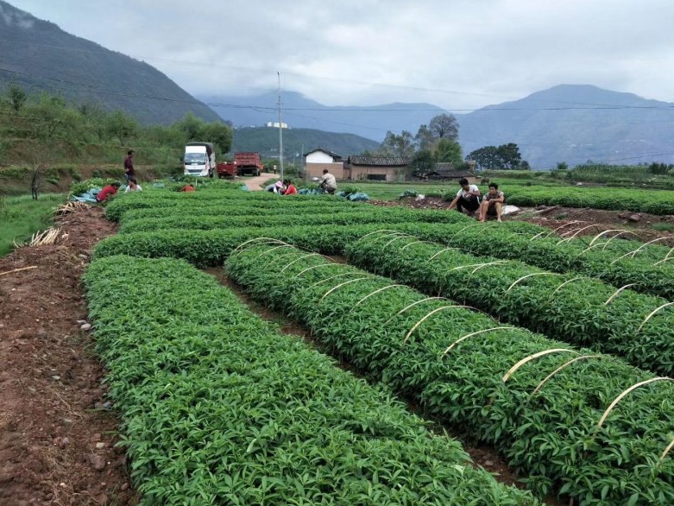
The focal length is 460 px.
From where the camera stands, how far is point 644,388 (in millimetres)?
4092

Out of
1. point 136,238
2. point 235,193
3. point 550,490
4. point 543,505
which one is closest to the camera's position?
point 543,505

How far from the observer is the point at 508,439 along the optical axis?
155 inches

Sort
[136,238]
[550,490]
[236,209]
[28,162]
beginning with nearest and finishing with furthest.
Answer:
[550,490] → [136,238] → [236,209] → [28,162]

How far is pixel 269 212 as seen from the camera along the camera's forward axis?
47.4 ft

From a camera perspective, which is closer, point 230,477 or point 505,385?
point 230,477

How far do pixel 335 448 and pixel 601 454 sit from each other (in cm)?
195

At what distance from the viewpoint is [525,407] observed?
387 cm

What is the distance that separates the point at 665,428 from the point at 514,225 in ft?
28.0

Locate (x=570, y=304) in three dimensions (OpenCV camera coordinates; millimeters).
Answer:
(3132, 686, 6162)

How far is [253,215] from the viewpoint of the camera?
45.3 feet

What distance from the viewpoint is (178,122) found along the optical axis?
2672 inches

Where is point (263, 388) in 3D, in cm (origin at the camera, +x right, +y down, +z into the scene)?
(-62, 115, 391)

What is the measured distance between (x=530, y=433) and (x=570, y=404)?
0.43 meters

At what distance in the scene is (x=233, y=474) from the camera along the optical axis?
2.93 metres

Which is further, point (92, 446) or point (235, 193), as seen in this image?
point (235, 193)

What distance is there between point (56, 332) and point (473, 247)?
8143 mm

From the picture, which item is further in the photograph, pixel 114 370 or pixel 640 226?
pixel 640 226

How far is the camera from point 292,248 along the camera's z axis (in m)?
9.38

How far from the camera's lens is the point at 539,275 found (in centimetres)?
727

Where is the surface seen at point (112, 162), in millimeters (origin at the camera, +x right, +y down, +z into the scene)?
(-17675, -7111, 36048)

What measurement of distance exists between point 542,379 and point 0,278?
818 cm

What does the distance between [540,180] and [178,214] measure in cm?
3969
